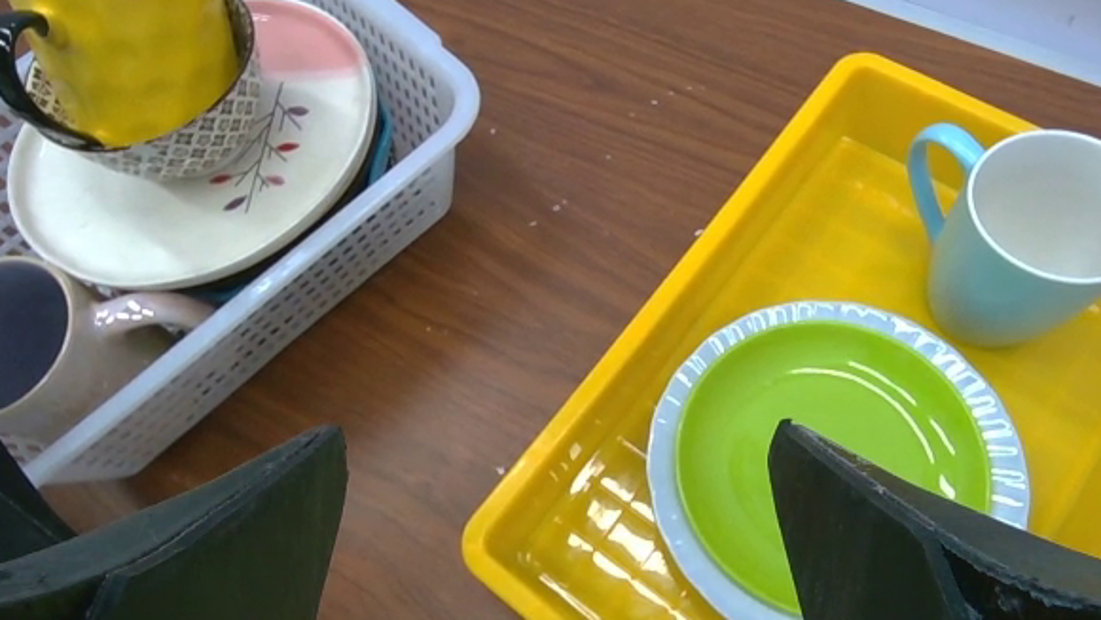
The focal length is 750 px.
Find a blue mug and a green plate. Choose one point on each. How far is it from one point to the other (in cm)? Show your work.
Blue mug: pixel (1046, 226), depth ≈ 37.6 cm
Green plate: pixel (848, 382), depth ≈ 39.6 cm
Gap in the image plane ≈ 12.4 cm
Depth gap = 39.6 − 37.6 = 2.0 cm
Distance = √(gap in the image plane² + depth gap²) = √(12.4² + 2.0²) = 12.6 cm
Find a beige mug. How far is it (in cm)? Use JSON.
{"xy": [48, 349], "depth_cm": 36.2}
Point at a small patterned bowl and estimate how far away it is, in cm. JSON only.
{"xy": [203, 145], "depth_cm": 36.1}
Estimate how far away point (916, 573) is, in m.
0.088
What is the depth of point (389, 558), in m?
0.420
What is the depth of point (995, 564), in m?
0.077
